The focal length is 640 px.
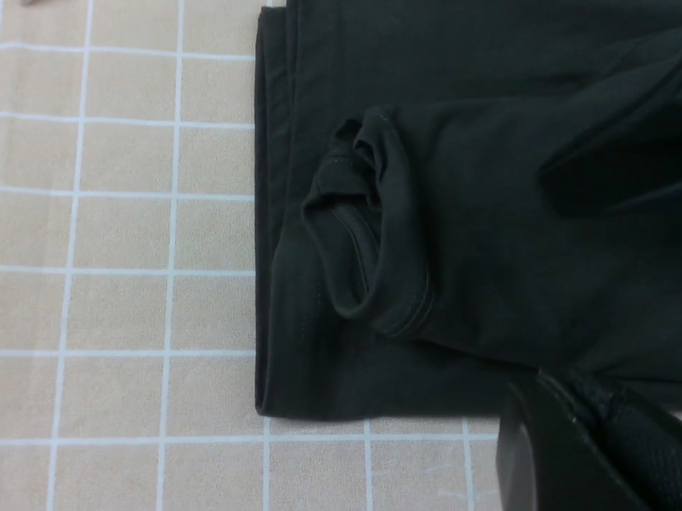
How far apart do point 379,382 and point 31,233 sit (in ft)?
0.595

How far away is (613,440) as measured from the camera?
3.80 inches

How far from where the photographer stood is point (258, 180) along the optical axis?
0.325 meters

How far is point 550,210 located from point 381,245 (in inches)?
3.37

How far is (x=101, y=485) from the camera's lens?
11.07 inches

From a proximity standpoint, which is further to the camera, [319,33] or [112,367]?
[319,33]

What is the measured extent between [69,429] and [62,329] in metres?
0.045

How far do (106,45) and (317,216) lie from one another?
144 mm

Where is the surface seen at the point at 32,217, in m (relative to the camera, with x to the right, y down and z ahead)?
(-0.149, -0.018, 0.305)

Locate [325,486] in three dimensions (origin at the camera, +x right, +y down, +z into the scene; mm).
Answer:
(-7, 106, 294)

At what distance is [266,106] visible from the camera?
334mm

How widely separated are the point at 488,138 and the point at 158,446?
0.214 meters

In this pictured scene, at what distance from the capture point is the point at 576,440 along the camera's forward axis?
90 millimetres

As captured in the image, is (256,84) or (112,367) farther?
(256,84)

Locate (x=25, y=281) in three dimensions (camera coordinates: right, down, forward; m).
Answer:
(-0.149, 0.012, 0.298)

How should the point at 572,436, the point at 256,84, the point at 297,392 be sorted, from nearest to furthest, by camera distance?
the point at 572,436 → the point at 297,392 → the point at 256,84

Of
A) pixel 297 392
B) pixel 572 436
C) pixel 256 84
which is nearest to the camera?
pixel 572 436

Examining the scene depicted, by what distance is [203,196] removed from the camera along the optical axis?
0.320m

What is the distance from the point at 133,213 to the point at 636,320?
0.250 m

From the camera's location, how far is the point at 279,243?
303 mm

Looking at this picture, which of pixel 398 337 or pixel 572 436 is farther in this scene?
pixel 398 337

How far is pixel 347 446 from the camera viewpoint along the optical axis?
300 millimetres

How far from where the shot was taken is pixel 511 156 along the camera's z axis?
1.037 feet
